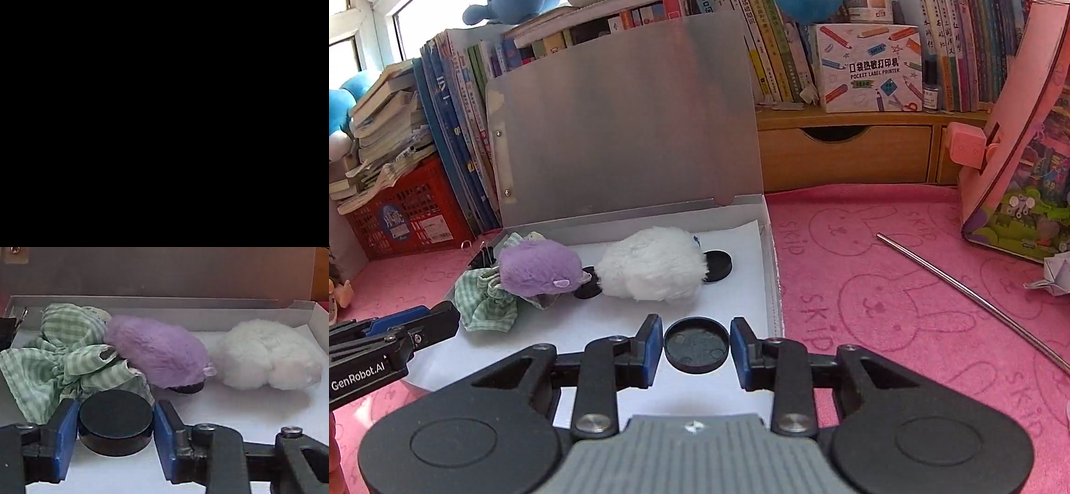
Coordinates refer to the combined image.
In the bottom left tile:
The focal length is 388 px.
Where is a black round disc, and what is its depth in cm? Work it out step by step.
Pixel: (115, 423)
Opposite edges: (79, 423), (151, 423)
Span in pixels = 151 - 79 = 72 px
Real span: about 2.6 cm
Depth = focal length * real span / span in pixels = 388 * 2.6 / 72 = 14.0 cm
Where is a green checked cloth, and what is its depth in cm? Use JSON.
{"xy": [60, 366], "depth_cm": 23.1}
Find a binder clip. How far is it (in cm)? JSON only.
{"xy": [6, 327], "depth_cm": 27.3}
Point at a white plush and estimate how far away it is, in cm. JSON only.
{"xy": [267, 361], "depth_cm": 26.1}
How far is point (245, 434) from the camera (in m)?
0.243
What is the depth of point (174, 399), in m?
0.271
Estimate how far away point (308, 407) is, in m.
0.268
